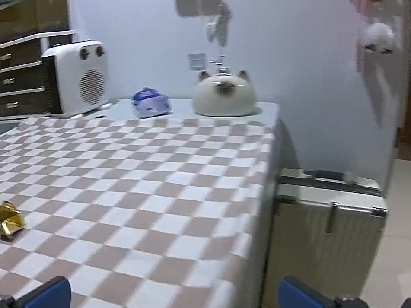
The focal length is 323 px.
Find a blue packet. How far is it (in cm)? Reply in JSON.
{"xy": [151, 103], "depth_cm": 86.1}
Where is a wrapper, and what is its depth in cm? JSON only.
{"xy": [9, 222], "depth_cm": 40.5}
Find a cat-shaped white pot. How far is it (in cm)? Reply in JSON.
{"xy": [227, 97], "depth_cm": 80.4}
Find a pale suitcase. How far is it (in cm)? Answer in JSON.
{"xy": [326, 228], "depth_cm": 86.0}
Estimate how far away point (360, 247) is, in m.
0.845
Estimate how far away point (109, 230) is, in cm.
40.1
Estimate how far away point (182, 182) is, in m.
0.498
